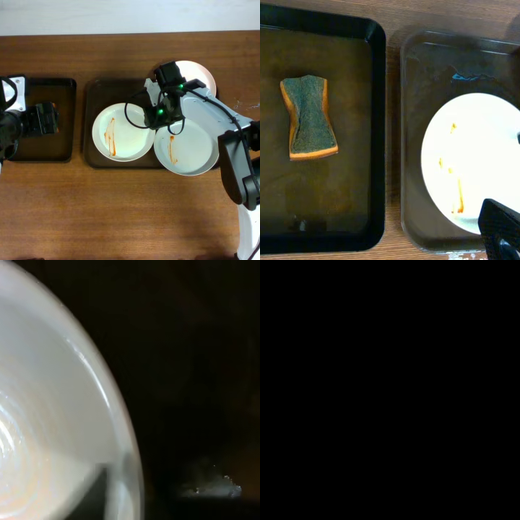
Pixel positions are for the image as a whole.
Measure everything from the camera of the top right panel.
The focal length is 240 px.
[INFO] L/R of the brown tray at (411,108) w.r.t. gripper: right
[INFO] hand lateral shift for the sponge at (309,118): 6.3 cm to the left
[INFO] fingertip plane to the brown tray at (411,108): 23.5 cm
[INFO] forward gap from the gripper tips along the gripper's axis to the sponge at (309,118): 17.6 cm
